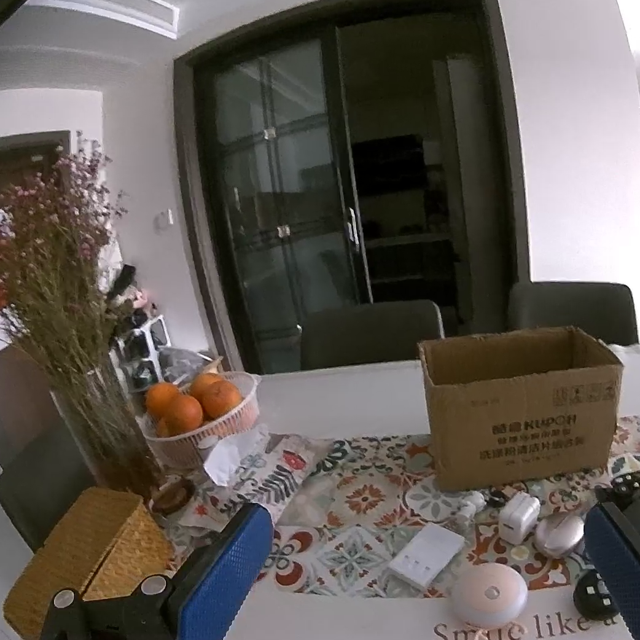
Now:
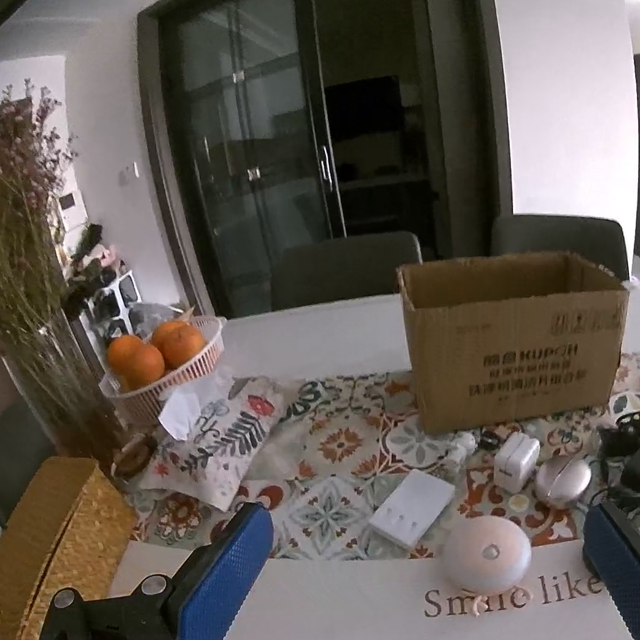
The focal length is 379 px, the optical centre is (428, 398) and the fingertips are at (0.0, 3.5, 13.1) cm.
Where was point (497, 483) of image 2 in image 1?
[501, 536]
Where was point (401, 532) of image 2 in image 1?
[416, 575]
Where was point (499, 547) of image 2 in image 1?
[499, 588]
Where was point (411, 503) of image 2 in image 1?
[425, 551]
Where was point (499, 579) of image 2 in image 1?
[498, 615]
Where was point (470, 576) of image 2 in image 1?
[474, 613]
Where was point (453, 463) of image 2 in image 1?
[464, 518]
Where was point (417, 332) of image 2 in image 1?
[436, 405]
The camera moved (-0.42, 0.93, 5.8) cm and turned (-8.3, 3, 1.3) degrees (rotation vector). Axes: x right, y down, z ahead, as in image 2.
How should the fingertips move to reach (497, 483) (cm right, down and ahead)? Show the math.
In image 1: (501, 536)
Lens distortion: too large to triangulate
Estimated depth: about 35.2 cm
Right of the camera: about 6.6 cm
Down from the camera: about 8.1 cm
Offset = (right, down, depth) - fingertips = (6.6, 8.1, 35.2) - (0.0, 3.5, 13.1) = (6.6, 4.6, 22.1) cm
Is that point where the fingertips would close? no
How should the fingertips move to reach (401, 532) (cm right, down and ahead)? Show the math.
In image 1: (416, 575)
Lens distortion: too large to triangulate
Estimated depth: about 31.0 cm
Right of the camera: about -2.3 cm
Down from the camera: about 11.5 cm
Offset = (right, down, depth) - fingertips = (-2.3, 11.5, 31.0) - (0.0, 3.5, 13.1) = (-2.3, 8.0, 17.9) cm
Is that point where the fingertips would close? no
